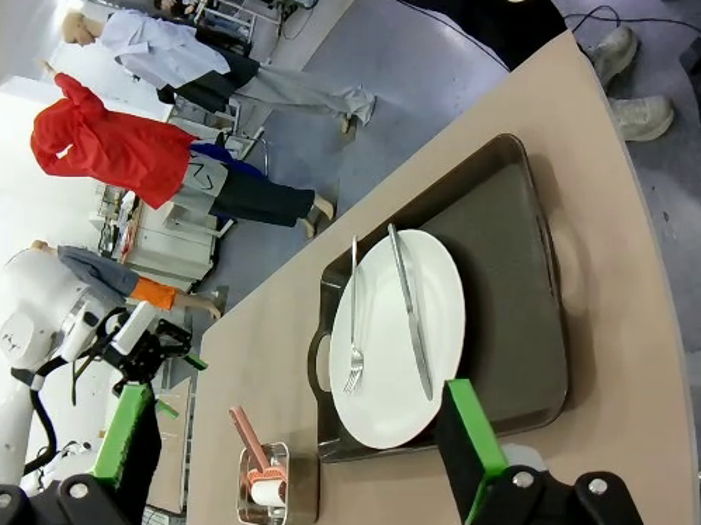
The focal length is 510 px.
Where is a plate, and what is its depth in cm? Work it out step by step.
Location: (388, 410)
Endpoints: (377, 448), (417, 230)
Span in pixels = sqrt((417 - 377)**2 + (448 - 230)**2) = 222 px
Physical span ~ 25.5 cm
Depth = focal length * physical span / span in pixels = 510 * 25.5 / 222 = 58.6 cm
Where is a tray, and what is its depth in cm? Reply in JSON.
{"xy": [482, 209], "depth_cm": 52.2}
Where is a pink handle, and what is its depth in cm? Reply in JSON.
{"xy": [239, 417], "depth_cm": 73.9}
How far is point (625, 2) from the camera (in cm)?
121.6
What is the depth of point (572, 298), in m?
0.40
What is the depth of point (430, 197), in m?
0.57
